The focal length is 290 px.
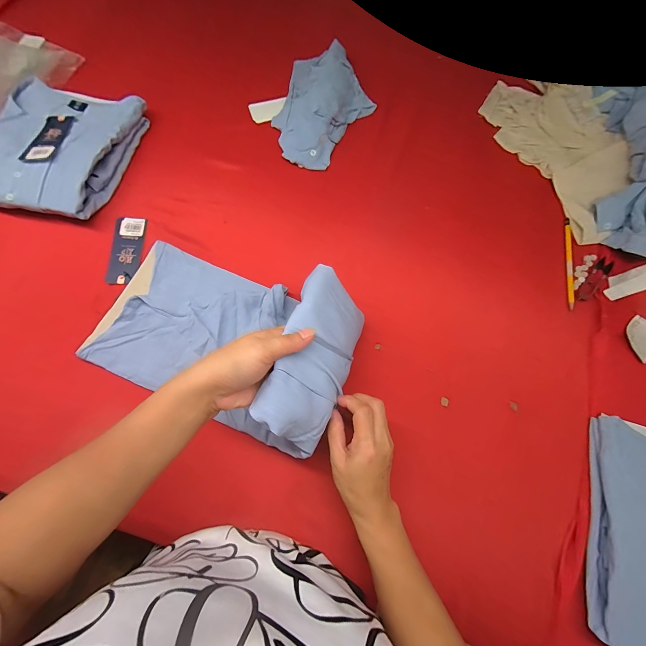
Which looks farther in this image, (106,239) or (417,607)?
(106,239)

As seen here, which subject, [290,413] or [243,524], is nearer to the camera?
[290,413]

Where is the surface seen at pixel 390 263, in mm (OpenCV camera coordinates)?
(132, -116, 562)

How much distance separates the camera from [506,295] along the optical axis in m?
0.487

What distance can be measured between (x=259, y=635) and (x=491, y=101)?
87.4 cm

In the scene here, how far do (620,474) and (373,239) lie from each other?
0.491 meters

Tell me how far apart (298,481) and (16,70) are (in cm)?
96.8

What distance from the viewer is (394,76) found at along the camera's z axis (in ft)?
2.069

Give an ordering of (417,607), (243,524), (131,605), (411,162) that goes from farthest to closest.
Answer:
(411,162)
(243,524)
(417,607)
(131,605)

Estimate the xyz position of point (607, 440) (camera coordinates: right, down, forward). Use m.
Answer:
(0.379, 0.157, 0.383)

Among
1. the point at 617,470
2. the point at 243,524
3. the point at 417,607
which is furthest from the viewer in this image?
the point at 617,470

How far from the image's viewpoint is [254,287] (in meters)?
0.436

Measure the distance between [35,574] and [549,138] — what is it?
3.059 ft

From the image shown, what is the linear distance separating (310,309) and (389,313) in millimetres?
292

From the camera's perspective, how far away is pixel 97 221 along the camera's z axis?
0.480 meters

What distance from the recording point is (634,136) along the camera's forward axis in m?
0.486

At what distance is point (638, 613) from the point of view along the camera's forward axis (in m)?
0.308

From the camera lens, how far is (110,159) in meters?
0.491

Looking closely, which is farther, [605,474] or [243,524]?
[605,474]

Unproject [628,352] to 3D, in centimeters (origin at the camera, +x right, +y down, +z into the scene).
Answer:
(46.8, 4.5, 44.0)

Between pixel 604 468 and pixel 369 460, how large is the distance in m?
0.330

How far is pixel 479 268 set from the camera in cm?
51.1

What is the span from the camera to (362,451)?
290 mm
